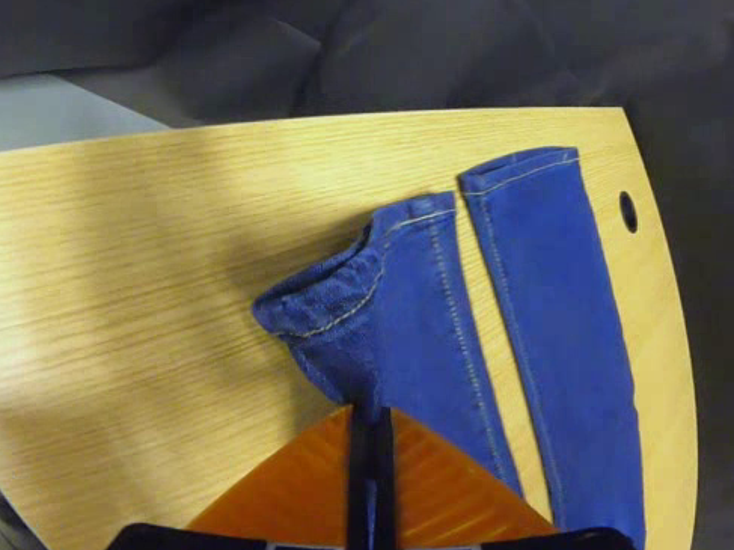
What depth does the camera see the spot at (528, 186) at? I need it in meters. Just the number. 0.363
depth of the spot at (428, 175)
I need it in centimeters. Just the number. 28.9
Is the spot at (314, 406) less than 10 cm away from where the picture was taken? no
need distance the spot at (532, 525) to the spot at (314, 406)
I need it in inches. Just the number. 5.8
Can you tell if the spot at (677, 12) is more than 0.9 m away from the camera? no
